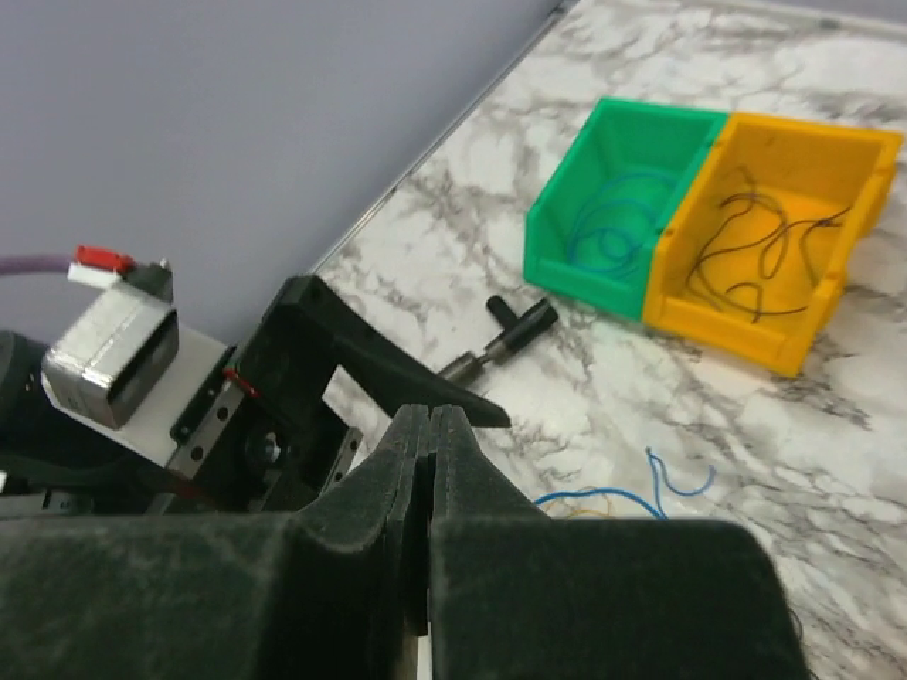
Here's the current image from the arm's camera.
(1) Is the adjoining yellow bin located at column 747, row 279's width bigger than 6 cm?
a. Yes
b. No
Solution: a
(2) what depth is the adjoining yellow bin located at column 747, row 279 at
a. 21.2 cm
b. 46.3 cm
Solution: b
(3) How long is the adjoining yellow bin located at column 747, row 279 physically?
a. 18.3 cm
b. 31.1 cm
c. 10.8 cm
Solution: a
